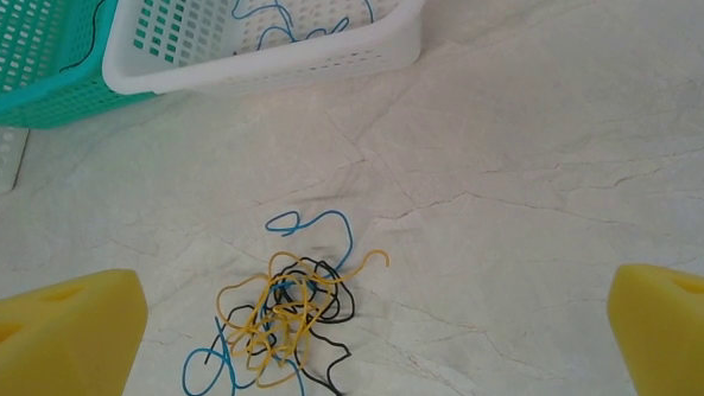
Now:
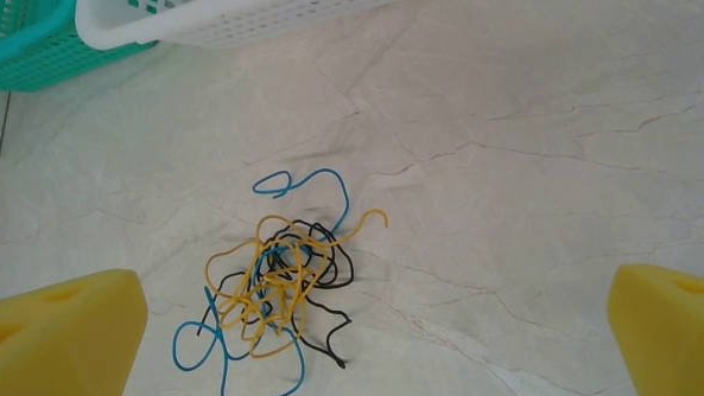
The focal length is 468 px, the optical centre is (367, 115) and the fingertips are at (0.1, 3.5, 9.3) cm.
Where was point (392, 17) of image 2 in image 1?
[397, 76]
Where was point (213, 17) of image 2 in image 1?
[226, 77]
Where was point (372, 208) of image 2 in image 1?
[374, 249]
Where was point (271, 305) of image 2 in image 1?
[275, 337]
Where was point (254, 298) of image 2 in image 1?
[261, 330]
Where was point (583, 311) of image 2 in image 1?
[563, 351]
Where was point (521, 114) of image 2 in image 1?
[511, 168]
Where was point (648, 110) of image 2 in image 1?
[623, 170]
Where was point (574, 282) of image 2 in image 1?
[555, 324]
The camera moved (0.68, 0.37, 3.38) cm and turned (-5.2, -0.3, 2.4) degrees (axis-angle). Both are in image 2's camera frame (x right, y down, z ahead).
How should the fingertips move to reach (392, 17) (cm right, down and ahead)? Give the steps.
In image 1: (397, 76)
Lens distortion: small
Without the rotation = (397, 76) rotated by (5.2, 0.3, -2.4) degrees = (397, 31)
Shift in y = 31 - 17 = 14 px
Pixels from centre = 31 - 115 = -84 px
Depth = (focal length * move down - pixels from centre * move ahead) / shift = (468 * 0.37 - (-84) * 3.38) / 14 = (173.16 - (-283.92)) / 14 = 457.08 / 14 = 32.6 cm
Right of the camera = (x - centre x) * depth / focal length = (392 - 367) * 32.6 / 468 = 1.7 cm
Down from the camera = (y - centre y) * depth / focal length = (17 - 115) * 32.6 / 468 = -6.8 cm
From the fingertips = (right, down, depth) - fingertips = (1.7, -6.8, 32.6) - (0.1, 3.5, 9.3) = (1.6, -10.3, 23.3) cm
Would the fingertips close on that exact spot? no
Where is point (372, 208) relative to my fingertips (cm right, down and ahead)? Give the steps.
In image 1: (374, 249)
Lens distortion: small
Without the rotation = (374, 249) rotated by (5.2, 0.3, -2.4) degrees = (381, 204)
Shift in x = 381 - 372 = 9 px, too small to triangulate
Estimated depth ~ 29.9 cm
Right of the camera = (x - centre x) * depth / focal length = (372 - 367) * 29.9 / 468 = 0.3 cm
Down from the camera = (y - centre y) * depth / focal length = (208 - 115) * 29.9 / 468 = 5.9 cm
From the fingertips = (right, down, depth) - fingertips = (0.3, 5.9, 29.9) - (0.1, 3.5, 9.3) = (0.2, 2.4, 20.6) cm
Would the fingertips close on that exact spot? no
